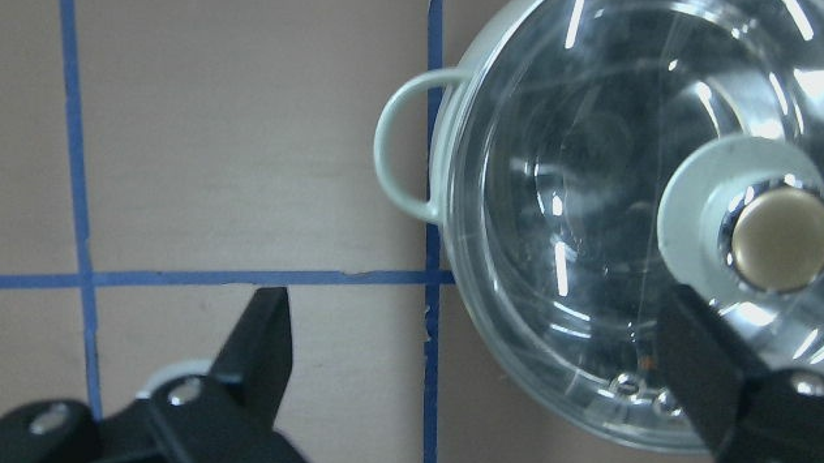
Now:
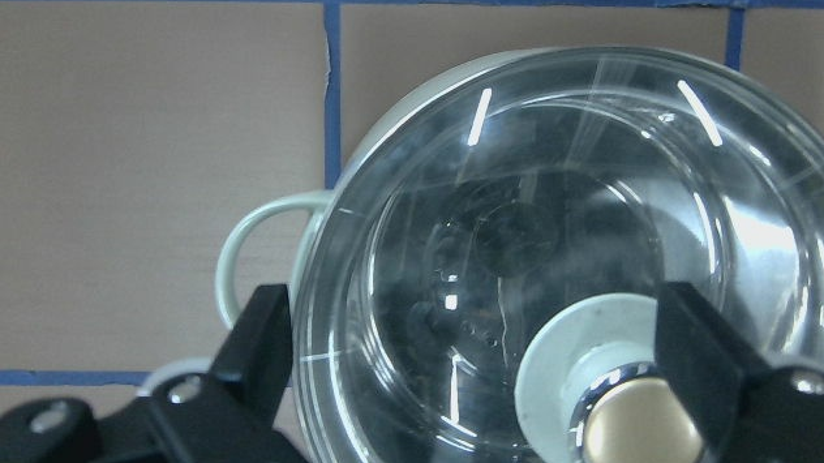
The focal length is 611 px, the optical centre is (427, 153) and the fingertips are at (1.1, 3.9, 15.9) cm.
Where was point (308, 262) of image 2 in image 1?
[459, 132]
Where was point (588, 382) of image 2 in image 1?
[726, 205]
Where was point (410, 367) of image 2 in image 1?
[526, 257]
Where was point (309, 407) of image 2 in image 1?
[470, 283]
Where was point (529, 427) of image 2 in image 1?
[671, 252]
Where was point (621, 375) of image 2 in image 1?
[755, 191]
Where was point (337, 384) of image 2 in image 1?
[490, 262]
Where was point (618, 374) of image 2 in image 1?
[752, 191]
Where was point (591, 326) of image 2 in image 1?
[724, 160]
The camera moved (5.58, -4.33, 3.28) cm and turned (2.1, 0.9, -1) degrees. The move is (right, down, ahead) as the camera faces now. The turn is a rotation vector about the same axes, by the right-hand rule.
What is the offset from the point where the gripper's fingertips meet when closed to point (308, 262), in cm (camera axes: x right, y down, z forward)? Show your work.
In image 1: (459, 132)
Lens distortion: small
Without the rotation = (459, 132) rotated by (-2.1, -0.9, 1) degrees = (450, 155)
Disparity in x = 450 - 308 = 142 px
Pixels from centre = 450 - 427 = 23 px
Depth = (focal length * move right - pixels from centre * move ahead) / disparity = (611 * 5.58 - 23 * 3.28) / 142 = (3409.38 - 75.44) / 142 = 3333.94 / 142 = 23.5 cm
Right of the camera = (x - centre x) * depth / focal length = (308 - 427) * 23.5 / 611 = -4.6 cm
Down from the camera = (y - centre y) * depth / focal length = (262 - 153) * 23.5 / 611 = 4.2 cm
From the fingertips = (right, down, depth) - fingertips = (-4.6, 4.2, 23.5) - (1.1, 3.9, 15.9) = (-5.7, 0.3, 7.6) cm
If I closed now, would that point be between the fingertips? no
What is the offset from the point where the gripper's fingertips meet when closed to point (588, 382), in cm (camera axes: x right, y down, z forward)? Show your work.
In image 1: (726, 205)
Lens distortion: small
Without the rotation = (726, 205) rotated by (-2.1, -0.9, 1) degrees = (714, 232)
Disparity in y = 232 - 382 = -150 px
Pixels from centre = 232 - 153 = 79 px
Depth = (focal length * move down - pixels from centre * move ahead) / disparity = (611 * (-4.33) - 79 * 3.28) / (-150) = (-2645.63 - 259.12) / (-150) = -2904.75 / (-150) = 19.4 cm
Right of the camera = (x - centre x) * depth / focal length = (588 - 427) * 19.4 / 611 = 5.1 cm
Down from the camera = (y - centre y) * depth / focal length = (382 - 153) * 19.4 / 611 = 7.3 cm
From the fingertips = (right, down, depth) - fingertips = (5.1, 7.3, 19.4) - (1.1, 3.9, 15.9) = (4.0, 3.4, 3.5) cm
If I closed now, would that point be between the fingertips? no
